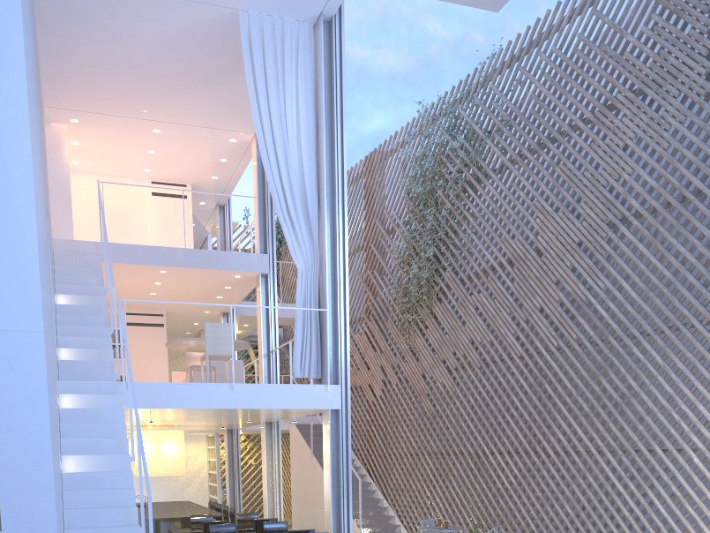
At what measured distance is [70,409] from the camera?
165 inches

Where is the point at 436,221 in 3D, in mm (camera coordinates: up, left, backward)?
(374, -748, -7379)

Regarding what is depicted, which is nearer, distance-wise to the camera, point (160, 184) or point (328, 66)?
point (328, 66)

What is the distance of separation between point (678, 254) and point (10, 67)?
3872 millimetres

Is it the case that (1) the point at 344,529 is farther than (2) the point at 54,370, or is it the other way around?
(1) the point at 344,529

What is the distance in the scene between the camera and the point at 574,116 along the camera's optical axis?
5.97m

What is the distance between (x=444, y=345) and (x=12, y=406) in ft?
16.0

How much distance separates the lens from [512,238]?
6476 millimetres

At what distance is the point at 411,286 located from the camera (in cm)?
758

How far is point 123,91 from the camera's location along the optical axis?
21.3 ft

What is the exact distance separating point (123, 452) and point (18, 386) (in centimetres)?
152

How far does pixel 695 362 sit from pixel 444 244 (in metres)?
3.16

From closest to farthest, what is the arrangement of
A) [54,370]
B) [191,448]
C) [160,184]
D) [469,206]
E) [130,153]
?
1. [54,370]
2. [469,206]
3. [130,153]
4. [160,184]
5. [191,448]

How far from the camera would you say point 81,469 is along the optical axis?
3832 mm

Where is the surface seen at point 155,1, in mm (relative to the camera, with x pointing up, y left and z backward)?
(1531, 1248, -5417)

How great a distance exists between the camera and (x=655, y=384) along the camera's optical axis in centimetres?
489

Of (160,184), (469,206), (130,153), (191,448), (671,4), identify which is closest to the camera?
(671,4)

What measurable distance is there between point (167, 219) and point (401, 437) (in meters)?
3.30

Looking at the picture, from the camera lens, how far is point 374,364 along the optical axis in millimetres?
8207

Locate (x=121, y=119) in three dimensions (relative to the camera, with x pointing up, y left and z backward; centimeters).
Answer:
(114, 196, -693)

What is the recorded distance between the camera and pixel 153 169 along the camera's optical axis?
7.98 meters

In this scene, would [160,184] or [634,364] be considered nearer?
[634,364]

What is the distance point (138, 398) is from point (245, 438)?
5944mm
